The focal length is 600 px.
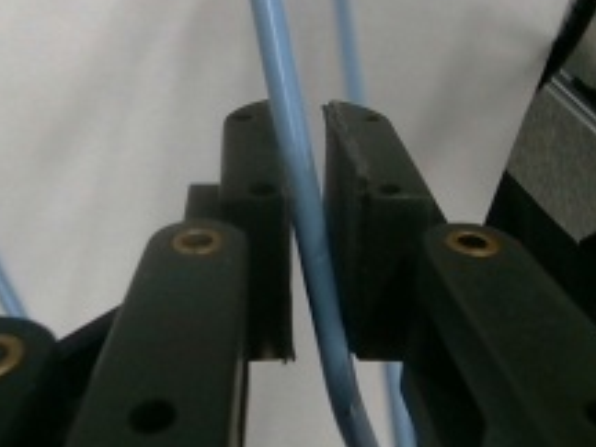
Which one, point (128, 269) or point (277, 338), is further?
point (128, 269)

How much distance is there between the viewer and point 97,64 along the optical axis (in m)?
0.201

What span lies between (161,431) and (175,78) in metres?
0.177

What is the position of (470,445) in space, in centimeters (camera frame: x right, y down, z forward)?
(2.0, 2.5, 7.0)

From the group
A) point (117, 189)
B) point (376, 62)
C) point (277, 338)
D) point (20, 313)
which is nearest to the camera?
point (277, 338)

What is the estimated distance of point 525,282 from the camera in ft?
0.237

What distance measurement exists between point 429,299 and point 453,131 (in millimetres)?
205

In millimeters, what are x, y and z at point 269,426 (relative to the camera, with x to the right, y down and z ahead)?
(-10, 65, 195)

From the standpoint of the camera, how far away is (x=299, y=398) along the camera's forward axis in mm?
203

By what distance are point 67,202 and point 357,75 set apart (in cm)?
13.1

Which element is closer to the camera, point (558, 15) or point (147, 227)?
point (147, 227)

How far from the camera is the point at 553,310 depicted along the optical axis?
6.7cm

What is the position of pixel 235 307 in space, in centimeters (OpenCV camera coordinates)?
(-0.7, 0.9, 6.6)

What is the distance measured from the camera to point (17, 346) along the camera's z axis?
0.200 ft

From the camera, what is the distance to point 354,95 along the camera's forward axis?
0.249 metres

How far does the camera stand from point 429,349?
0.079m

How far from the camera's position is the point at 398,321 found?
90 mm

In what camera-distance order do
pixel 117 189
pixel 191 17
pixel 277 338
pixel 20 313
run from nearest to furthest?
1. pixel 277 338
2. pixel 20 313
3. pixel 117 189
4. pixel 191 17

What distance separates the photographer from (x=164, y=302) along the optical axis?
6.6cm

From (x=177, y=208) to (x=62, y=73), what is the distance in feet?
0.194

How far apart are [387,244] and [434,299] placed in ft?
0.044

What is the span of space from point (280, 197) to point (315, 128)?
0.151 meters

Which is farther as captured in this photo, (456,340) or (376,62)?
(376,62)
